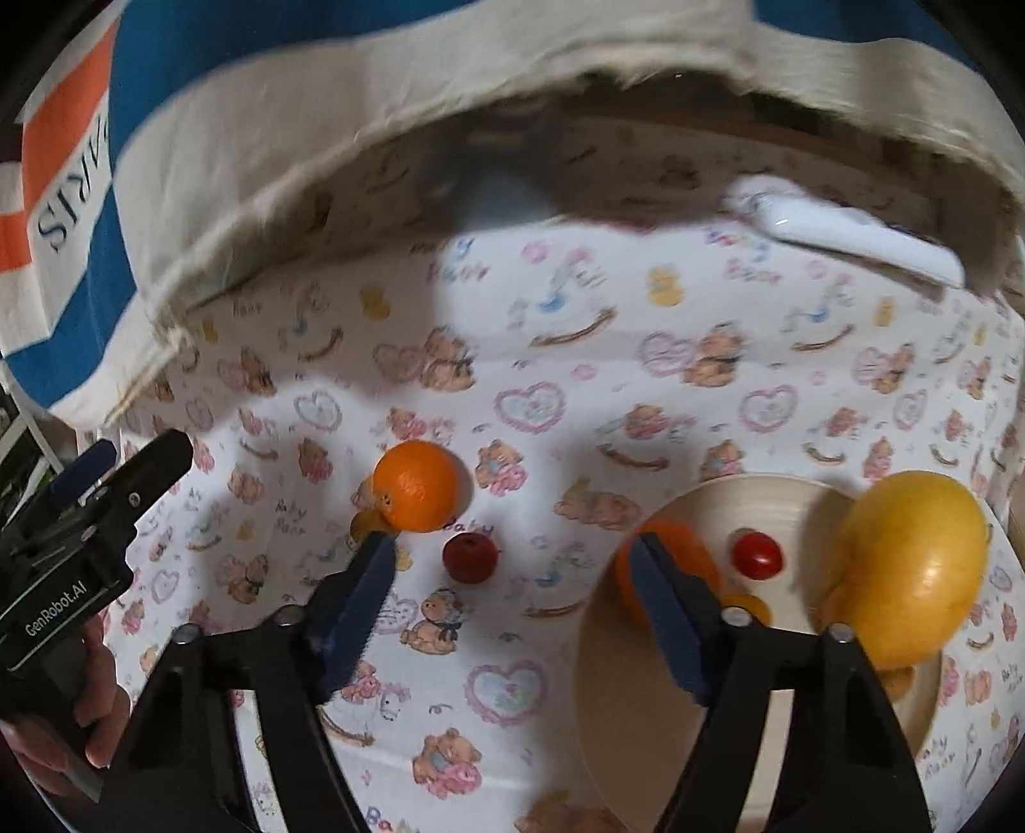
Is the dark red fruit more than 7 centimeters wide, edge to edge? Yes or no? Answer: no
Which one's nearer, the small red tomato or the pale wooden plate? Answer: pale wooden plate
